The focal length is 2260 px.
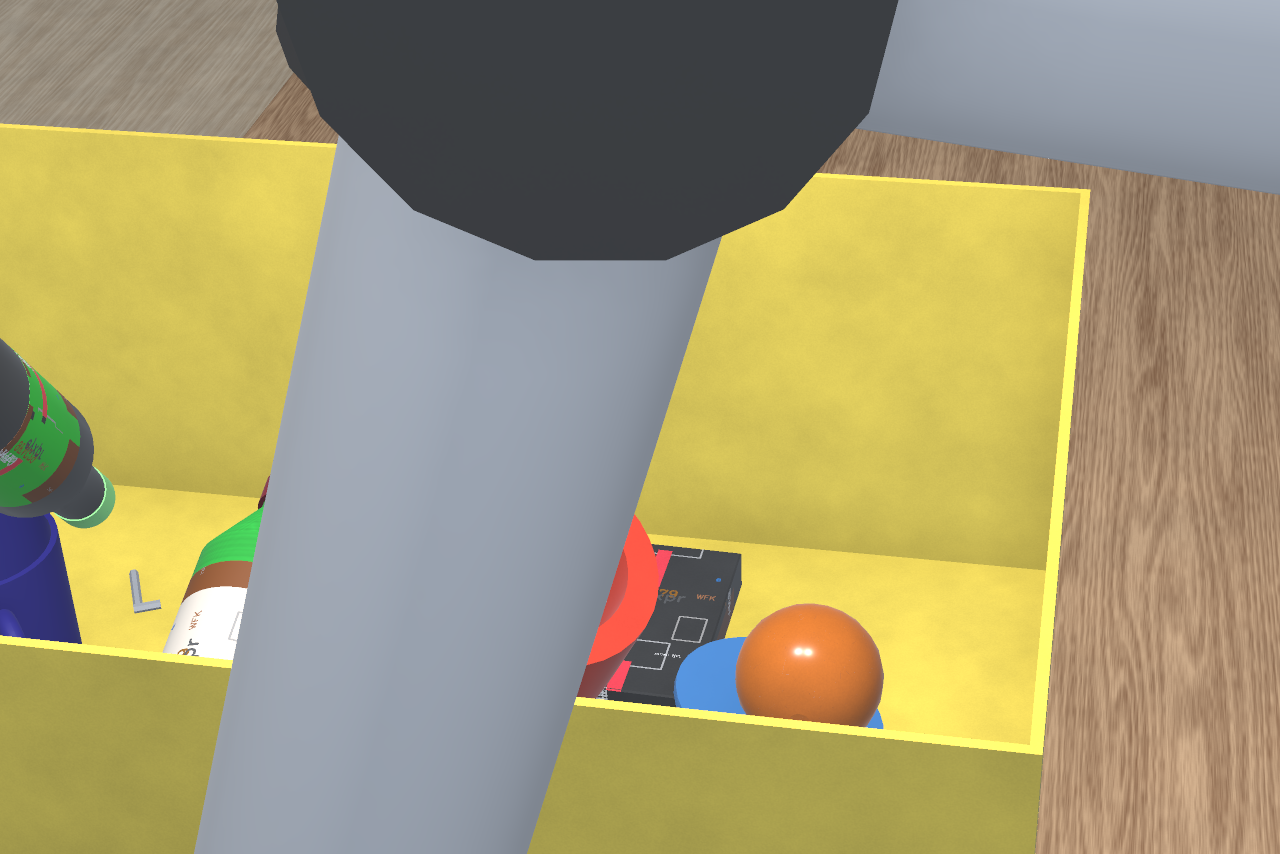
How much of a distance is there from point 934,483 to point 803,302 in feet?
0.397

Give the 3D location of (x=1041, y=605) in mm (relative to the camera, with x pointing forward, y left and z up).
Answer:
(1139, -202, -90)

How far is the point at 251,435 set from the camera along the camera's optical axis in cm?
122.1

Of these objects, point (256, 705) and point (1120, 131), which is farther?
point (256, 705)

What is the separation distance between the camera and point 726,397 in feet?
3.760

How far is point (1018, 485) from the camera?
113.9 centimetres

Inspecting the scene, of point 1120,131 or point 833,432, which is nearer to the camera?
point 1120,131

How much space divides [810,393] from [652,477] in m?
0.102

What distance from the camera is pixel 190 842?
32.40 inches

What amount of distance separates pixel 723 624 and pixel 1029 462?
174 millimetres

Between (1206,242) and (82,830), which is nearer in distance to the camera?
(82,830)

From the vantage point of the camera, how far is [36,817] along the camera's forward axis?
832 millimetres

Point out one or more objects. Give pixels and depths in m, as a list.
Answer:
- hex key [138, 596]: 1.165 m

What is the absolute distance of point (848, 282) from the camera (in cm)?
109.6

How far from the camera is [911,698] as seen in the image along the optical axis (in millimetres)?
1082

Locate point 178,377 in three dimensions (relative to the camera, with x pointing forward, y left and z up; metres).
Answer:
(1.210, 0.247, 0.026)

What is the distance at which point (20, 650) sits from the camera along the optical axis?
788 millimetres

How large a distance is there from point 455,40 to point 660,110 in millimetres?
39
